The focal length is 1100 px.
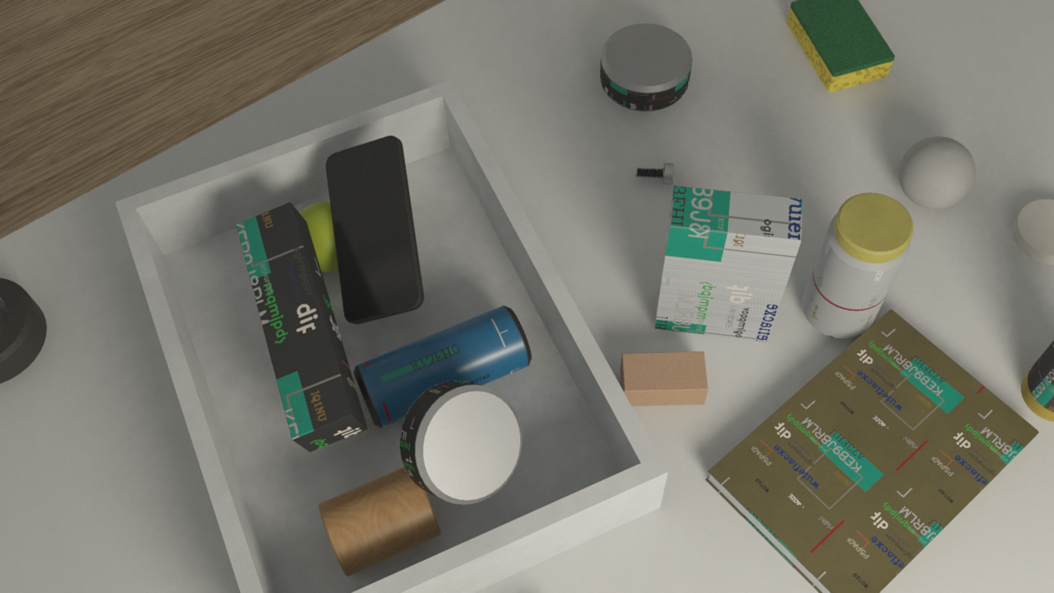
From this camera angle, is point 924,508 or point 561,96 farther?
point 561,96

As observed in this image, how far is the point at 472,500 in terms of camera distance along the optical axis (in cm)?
77.5

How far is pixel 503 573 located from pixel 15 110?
4.977 feet

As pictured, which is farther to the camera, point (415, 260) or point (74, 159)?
point (74, 159)

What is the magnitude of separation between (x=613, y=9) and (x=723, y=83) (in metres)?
0.141

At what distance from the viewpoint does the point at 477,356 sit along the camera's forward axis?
850 millimetres

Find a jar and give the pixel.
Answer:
[857, 265]

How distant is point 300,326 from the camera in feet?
2.718

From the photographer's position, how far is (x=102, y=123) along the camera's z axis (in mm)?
1902

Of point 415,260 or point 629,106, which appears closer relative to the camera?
point 415,260

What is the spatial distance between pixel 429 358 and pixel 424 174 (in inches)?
8.69

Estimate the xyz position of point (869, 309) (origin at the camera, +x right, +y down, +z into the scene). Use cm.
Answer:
(26.8, 1.0, 86.0)

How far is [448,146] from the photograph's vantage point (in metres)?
1.011

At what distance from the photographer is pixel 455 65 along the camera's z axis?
1067 millimetres

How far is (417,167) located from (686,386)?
0.327 meters

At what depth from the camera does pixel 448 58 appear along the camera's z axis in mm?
1072

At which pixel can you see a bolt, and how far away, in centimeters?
(658, 172), 97.9 centimeters

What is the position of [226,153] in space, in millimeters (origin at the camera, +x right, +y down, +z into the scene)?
(-280, -133, 1022)

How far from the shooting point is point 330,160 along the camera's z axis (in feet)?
2.987
